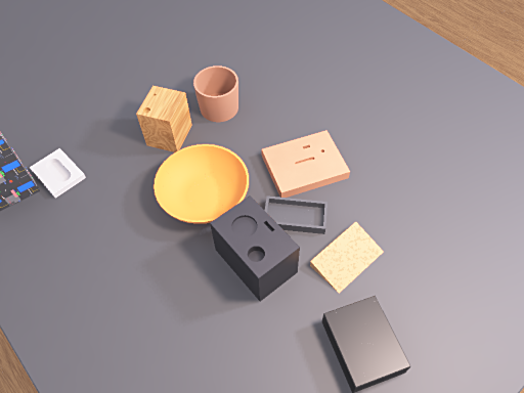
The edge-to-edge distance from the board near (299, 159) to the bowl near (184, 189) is 1.7 inches.
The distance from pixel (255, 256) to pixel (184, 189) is 7.4 inches.
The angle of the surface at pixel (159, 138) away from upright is 0°.
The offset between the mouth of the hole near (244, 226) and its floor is 0.2 inches.
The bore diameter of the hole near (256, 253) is 0.9 inches.
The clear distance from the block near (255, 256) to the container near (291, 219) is 0.3 inches.
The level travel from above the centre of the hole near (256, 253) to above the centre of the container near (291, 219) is 4.4 inches.
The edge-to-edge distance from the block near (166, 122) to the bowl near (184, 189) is 1.1 inches.
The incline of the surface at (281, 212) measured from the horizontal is 0°.
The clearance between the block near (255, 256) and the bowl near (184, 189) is 0.6 inches.
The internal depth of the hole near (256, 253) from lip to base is 0.5 inches.
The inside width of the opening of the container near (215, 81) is 2.6 inches.
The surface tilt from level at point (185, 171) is 39°.
